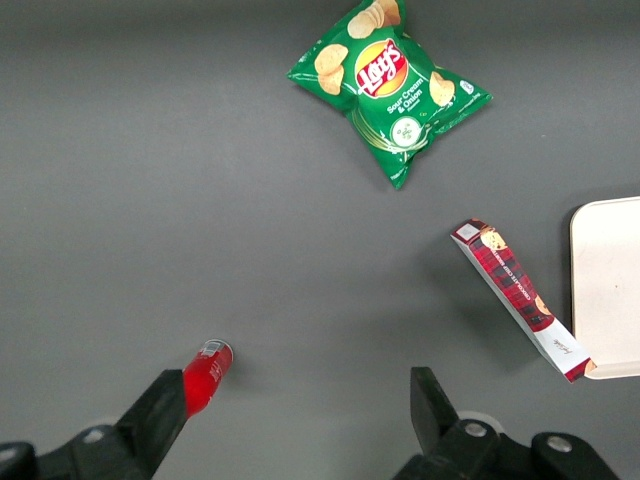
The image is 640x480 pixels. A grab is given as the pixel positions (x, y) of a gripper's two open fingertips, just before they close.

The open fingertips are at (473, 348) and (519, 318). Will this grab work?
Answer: No

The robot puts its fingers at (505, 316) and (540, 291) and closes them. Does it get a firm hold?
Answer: Yes

